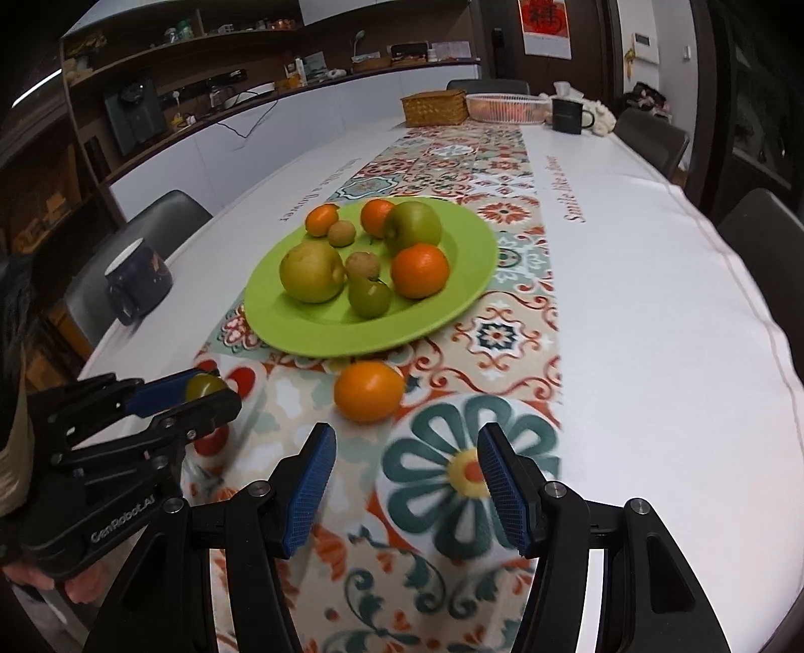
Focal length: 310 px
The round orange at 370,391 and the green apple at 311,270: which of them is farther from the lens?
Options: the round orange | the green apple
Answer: the green apple
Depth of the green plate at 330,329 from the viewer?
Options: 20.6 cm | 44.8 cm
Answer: 20.6 cm
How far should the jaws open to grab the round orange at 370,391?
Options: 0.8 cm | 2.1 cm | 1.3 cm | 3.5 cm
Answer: 3.5 cm
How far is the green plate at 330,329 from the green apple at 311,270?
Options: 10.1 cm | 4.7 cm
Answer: 4.7 cm
